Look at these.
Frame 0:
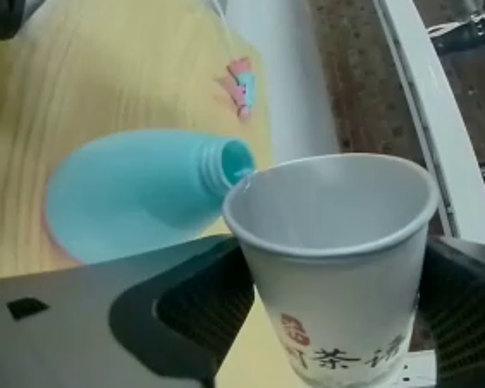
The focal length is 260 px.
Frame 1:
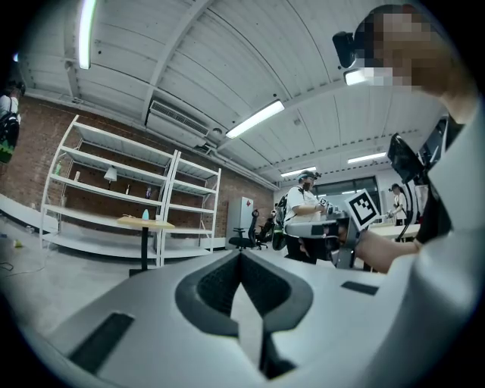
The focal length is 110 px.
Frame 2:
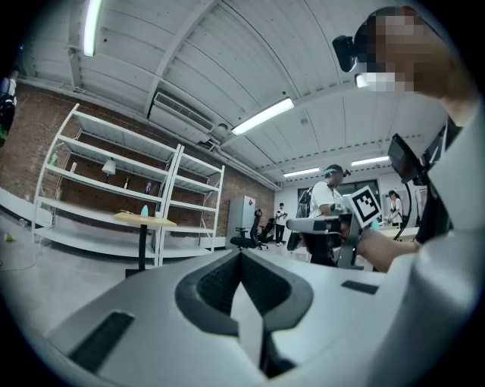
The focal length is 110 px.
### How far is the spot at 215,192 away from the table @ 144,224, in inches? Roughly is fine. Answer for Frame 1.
approx. 61 in

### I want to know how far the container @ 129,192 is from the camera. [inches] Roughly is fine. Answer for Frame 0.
approx. 5 in

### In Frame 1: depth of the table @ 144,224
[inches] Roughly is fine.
approx. 37 in

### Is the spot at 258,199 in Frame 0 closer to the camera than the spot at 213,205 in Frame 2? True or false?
true

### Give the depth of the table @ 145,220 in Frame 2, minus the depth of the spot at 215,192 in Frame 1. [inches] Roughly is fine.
-60 in

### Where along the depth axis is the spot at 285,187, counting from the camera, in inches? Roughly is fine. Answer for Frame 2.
approx. 215 in

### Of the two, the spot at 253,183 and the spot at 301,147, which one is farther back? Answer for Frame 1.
the spot at 253,183

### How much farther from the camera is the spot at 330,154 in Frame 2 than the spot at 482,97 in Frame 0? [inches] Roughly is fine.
81 in

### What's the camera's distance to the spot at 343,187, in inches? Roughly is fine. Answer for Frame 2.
approx. 147 in

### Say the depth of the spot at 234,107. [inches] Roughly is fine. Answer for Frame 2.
approx. 76 in

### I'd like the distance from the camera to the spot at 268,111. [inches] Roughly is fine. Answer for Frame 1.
approx. 61 in

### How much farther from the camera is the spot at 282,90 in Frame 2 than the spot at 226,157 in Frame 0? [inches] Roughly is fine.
54 in

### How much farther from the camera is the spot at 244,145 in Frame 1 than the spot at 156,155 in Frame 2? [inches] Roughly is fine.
46 in

